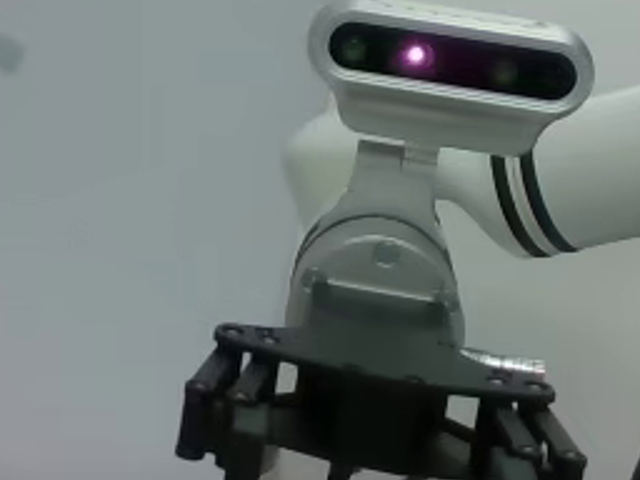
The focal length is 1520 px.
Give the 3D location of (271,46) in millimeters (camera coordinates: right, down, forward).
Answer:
(-30, -120, 940)

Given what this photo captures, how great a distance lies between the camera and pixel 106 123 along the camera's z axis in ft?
3.103

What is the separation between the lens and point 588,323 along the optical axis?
7.007ft

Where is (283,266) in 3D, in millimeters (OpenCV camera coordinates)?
(-22, 16, 952)

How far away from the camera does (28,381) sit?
0.958 metres

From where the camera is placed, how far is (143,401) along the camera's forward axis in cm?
95.8

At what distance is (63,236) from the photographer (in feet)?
3.123

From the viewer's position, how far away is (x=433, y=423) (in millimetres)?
494

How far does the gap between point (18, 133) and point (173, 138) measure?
99 millimetres

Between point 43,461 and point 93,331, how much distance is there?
8.8 centimetres

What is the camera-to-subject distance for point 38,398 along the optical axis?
0.959 metres

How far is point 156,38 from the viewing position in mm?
941

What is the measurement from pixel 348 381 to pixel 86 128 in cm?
49.6

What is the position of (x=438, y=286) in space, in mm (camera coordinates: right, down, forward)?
(41, 16, 543)

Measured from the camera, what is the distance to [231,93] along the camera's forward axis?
3.093 feet

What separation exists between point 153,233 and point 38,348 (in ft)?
0.339

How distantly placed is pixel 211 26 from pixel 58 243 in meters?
0.168
